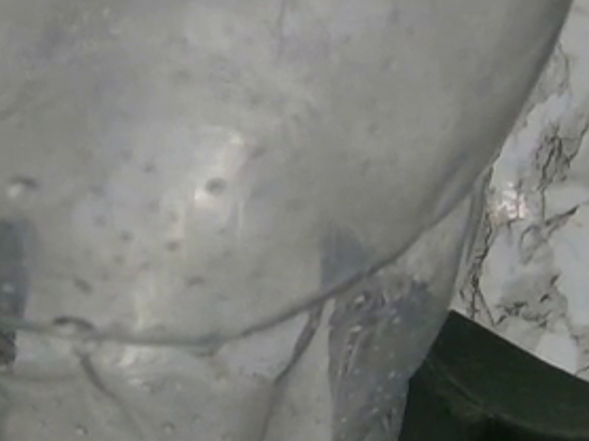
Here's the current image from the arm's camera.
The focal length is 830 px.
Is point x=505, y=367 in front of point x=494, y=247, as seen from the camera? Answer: Yep.
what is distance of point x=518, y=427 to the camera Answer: 0.065m from the camera.
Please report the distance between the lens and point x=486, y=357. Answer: Its depth is about 0.091m.
